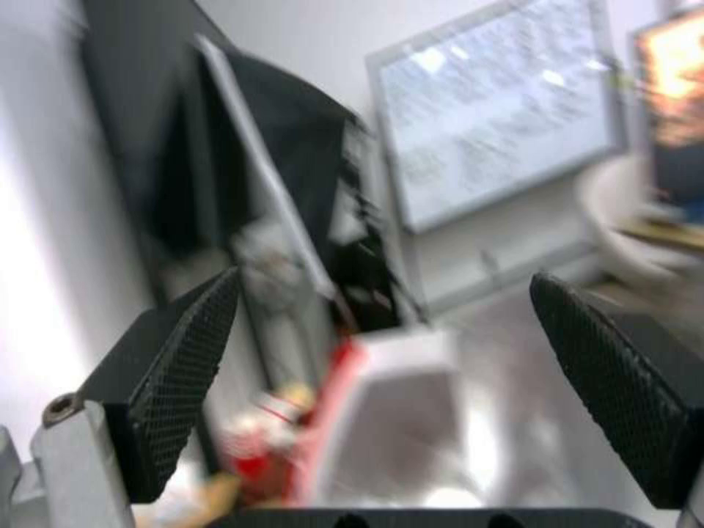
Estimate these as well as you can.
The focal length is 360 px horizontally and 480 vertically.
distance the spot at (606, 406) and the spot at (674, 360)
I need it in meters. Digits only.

0.017

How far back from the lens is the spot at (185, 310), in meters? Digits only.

0.094

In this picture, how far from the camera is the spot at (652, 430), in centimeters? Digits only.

7.4

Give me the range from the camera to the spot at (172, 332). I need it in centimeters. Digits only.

8.6

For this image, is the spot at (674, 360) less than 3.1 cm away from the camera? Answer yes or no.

no

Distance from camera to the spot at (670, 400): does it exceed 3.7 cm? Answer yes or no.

yes

